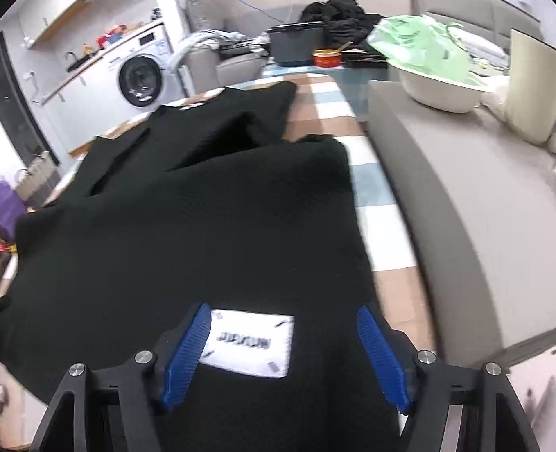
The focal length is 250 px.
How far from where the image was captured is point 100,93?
6.251 ft

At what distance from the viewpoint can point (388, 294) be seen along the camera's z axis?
153 millimetres

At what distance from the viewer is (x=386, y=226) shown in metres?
0.190

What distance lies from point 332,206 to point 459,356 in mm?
148

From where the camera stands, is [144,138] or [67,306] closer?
[67,306]

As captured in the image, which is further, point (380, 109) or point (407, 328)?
point (380, 109)

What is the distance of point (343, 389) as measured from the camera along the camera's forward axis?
0.380 ft

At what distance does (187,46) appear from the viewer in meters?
1.449

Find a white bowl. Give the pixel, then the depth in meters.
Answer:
(440, 88), 0.188 meters

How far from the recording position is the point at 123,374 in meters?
0.059

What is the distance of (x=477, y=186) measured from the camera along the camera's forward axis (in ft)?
0.455

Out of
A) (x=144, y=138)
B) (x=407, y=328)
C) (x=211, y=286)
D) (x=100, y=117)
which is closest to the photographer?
(x=407, y=328)

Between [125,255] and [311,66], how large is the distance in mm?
1147

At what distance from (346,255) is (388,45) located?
0.261 meters

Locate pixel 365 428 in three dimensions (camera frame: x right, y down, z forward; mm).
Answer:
(46, 106, 96)

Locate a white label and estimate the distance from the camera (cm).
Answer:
(249, 340), 15.3 cm

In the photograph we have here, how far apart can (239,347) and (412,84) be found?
0.990 ft

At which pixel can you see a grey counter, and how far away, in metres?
(477, 215), 0.123 metres

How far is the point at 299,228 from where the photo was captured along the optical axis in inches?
7.82

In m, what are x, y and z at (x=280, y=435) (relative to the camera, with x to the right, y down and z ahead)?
(0.001, 0.114, 0.103)
